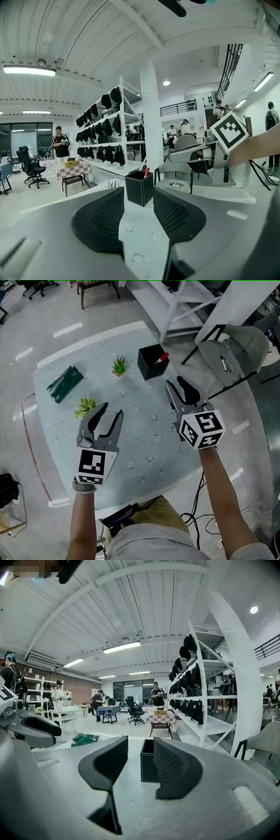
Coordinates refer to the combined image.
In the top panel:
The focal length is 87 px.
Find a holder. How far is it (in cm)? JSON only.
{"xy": [139, 188], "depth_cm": 31.0}
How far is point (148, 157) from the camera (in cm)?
141.4
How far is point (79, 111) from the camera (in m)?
3.451
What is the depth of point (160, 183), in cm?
114.1
